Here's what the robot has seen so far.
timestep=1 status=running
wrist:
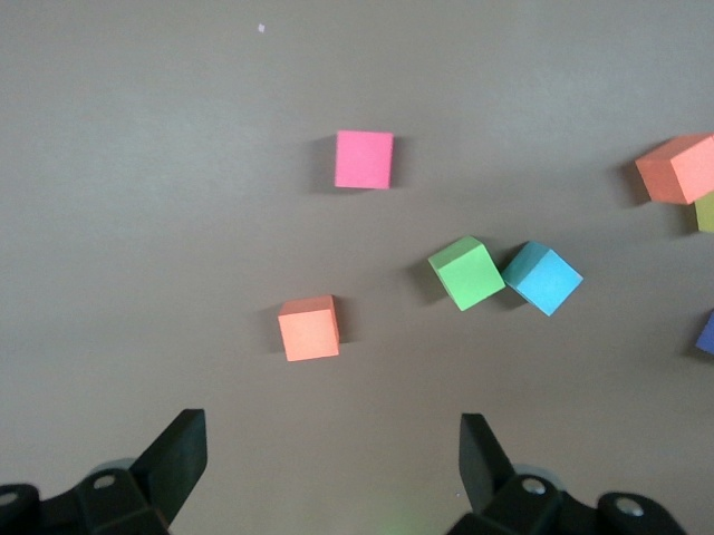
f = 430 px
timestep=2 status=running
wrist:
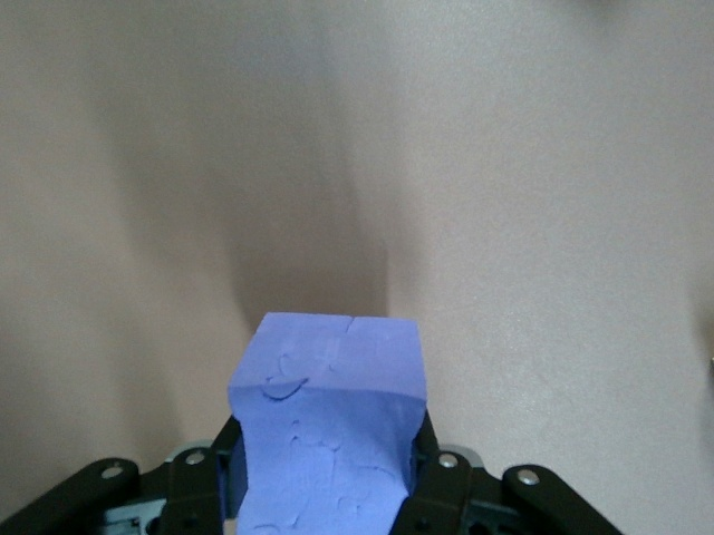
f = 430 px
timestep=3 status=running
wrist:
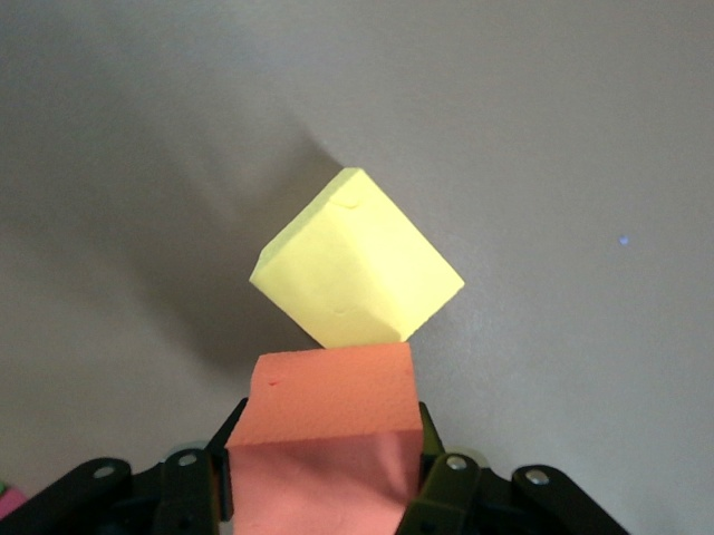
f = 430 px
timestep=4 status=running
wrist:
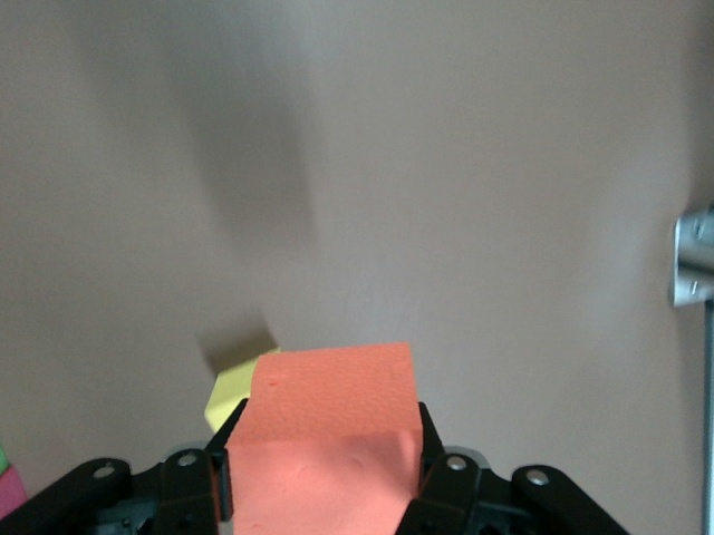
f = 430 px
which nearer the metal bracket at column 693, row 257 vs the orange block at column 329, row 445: orange block
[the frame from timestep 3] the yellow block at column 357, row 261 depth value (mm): 163
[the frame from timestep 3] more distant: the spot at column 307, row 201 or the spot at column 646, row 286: spot at column 646, row 286
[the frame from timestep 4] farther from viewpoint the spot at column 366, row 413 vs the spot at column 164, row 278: spot at column 164, row 278
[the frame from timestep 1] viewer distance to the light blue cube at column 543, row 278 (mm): 513
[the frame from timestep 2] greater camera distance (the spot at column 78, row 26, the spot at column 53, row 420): spot at column 53, row 420
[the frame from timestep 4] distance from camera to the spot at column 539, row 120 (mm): 356
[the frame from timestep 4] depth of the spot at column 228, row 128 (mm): 326
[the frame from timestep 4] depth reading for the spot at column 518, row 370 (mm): 411
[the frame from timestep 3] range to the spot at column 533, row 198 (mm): 231
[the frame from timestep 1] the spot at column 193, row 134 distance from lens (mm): 511
